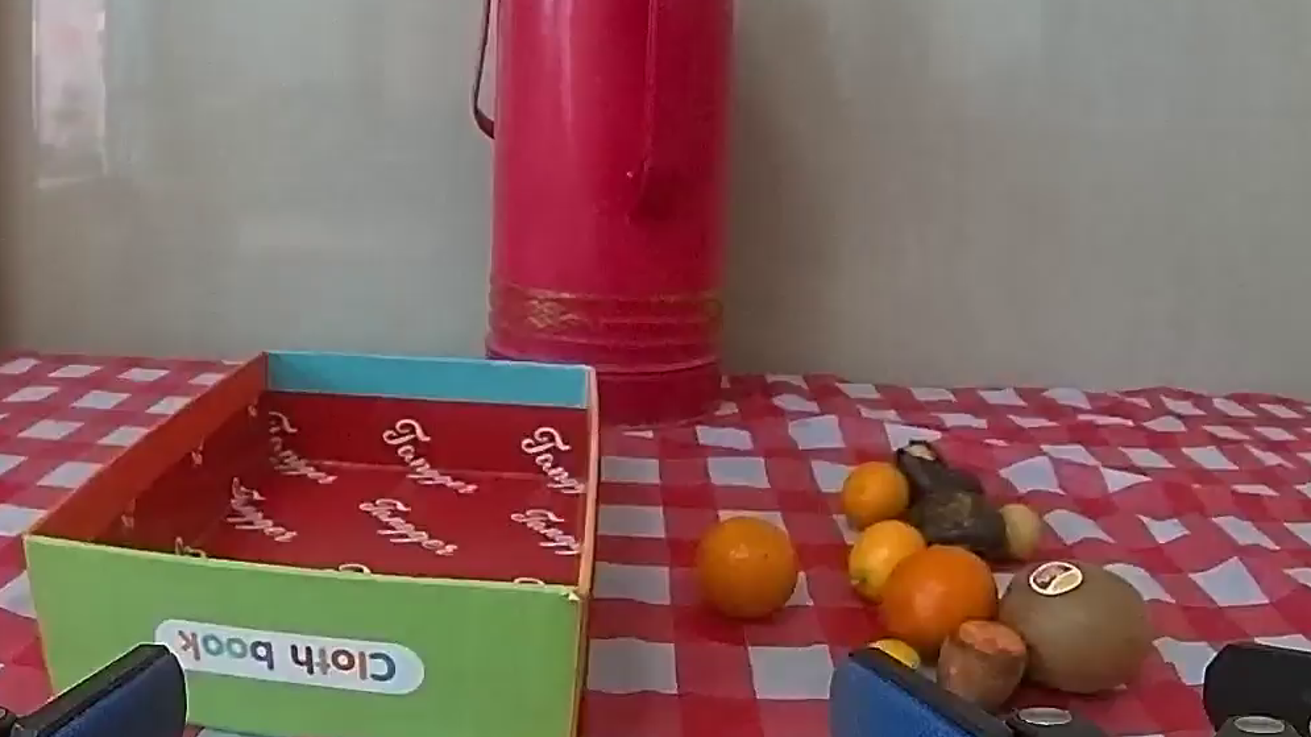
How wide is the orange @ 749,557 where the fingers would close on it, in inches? It's about 1.4 in across.
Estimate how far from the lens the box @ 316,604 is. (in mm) About 248 mm.
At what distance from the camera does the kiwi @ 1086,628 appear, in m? Maybe 0.272 m.
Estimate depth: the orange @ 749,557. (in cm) Roughly 33.5 cm.
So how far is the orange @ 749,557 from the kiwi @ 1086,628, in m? roughly 0.120 m
